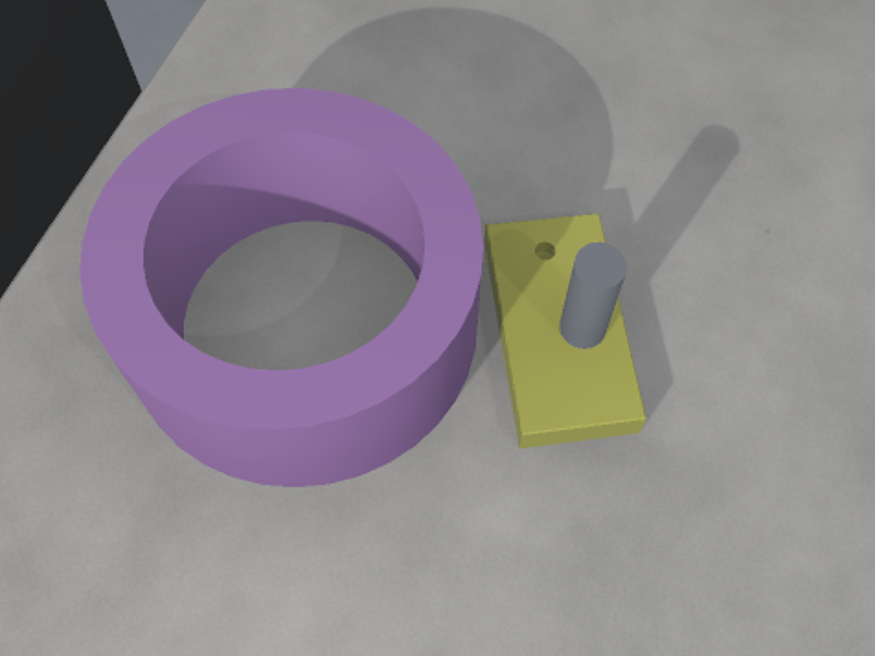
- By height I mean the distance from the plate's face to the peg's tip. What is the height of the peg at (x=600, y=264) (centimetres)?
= 3.9
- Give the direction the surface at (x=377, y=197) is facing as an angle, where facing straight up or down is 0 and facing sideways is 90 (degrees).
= 90
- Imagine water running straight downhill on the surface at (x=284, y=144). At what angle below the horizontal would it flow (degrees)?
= 90
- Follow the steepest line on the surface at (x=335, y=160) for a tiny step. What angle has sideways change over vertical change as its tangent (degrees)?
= 0
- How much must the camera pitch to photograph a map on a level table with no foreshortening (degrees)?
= 26
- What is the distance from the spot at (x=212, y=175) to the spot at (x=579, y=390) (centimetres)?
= 12.6
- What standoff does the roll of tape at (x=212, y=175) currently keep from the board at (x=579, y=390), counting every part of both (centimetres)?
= 0.6
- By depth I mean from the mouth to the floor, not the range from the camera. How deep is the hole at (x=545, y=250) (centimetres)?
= 0.6
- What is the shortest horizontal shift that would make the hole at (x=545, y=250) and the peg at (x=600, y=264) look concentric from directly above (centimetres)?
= 2.9
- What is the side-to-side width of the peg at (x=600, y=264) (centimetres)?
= 1.5
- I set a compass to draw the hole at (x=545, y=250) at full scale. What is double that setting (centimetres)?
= 0.7
